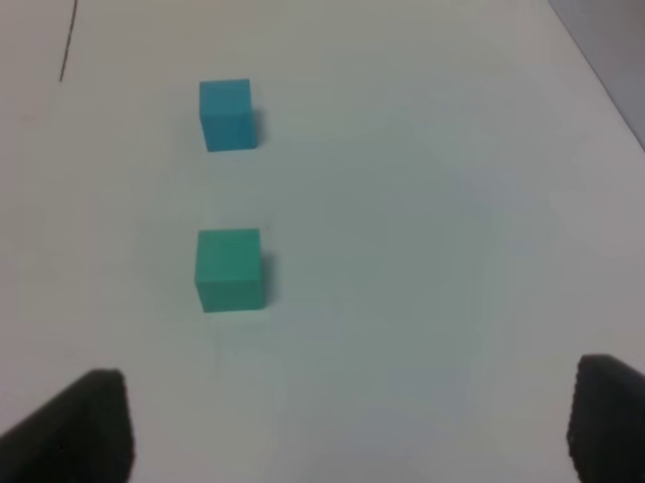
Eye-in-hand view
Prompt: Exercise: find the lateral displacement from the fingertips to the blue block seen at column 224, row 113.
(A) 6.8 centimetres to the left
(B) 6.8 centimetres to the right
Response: A

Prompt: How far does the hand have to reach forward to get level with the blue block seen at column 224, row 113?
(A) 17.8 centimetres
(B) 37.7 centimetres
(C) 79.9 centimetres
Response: B

